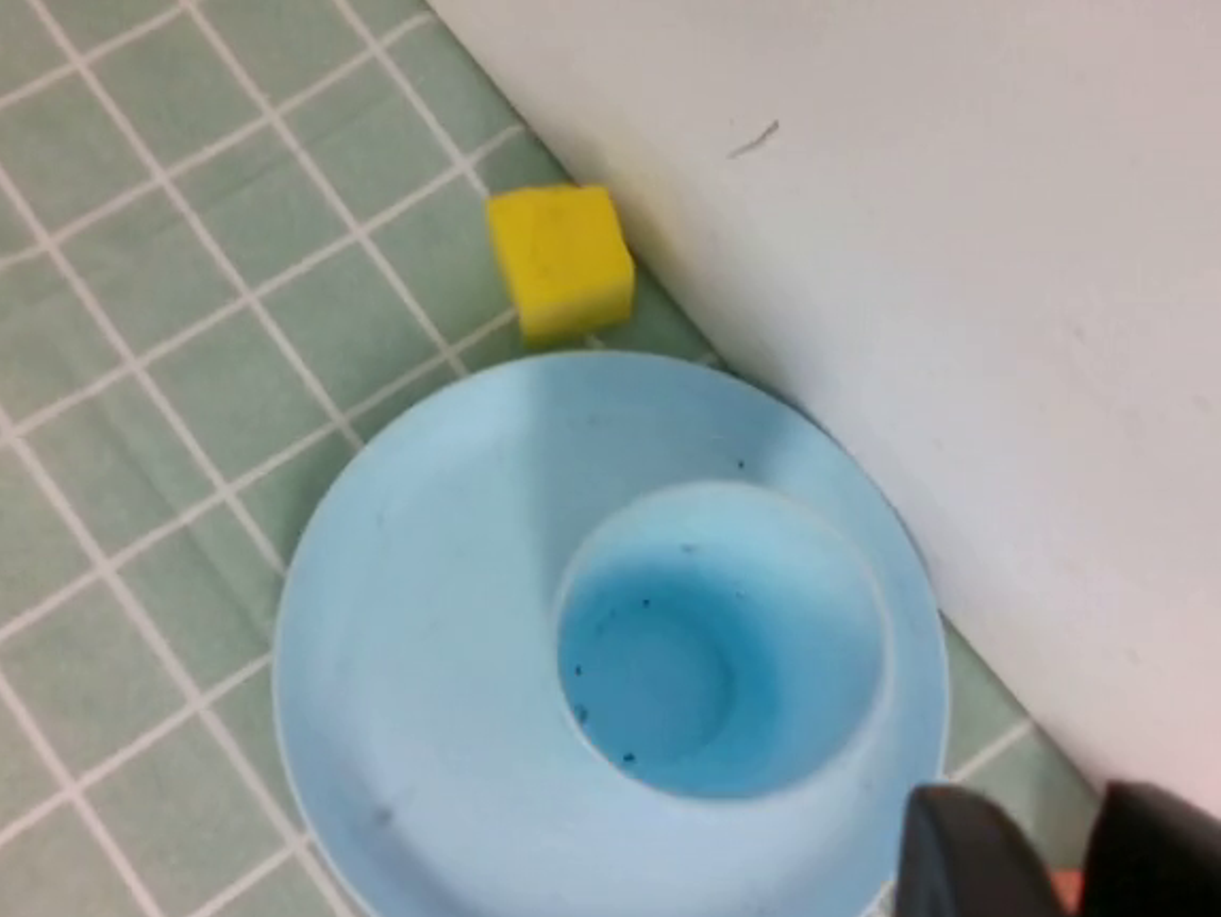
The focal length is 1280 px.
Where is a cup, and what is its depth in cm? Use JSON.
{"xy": [722, 645], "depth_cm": 37.9}
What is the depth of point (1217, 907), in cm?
9.4
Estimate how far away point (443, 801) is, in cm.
37.1
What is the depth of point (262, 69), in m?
0.441
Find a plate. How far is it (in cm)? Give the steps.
Location: (415, 677)
Endpoints: (273, 684), (947, 684)
Span in pixels = 947 - 273 = 674 px
True span ~ 19.9 cm
Distance from the camera = focal length * true span / span in pixels = 1280 * 19.9 / 674 = 37.8 cm
